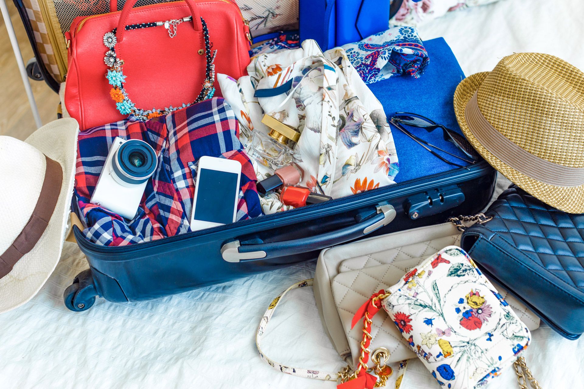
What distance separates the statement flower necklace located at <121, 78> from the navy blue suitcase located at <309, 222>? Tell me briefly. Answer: Close to 348 mm.
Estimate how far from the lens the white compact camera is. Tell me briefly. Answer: About 783 mm.
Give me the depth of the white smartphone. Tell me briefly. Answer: The camera is 803 mm from the white smartphone.
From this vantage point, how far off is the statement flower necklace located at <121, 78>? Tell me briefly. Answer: 852 mm or so.
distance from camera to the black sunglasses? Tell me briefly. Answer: 824 mm or so.
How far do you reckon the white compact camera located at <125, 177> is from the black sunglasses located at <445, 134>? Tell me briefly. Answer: roughly 438 mm
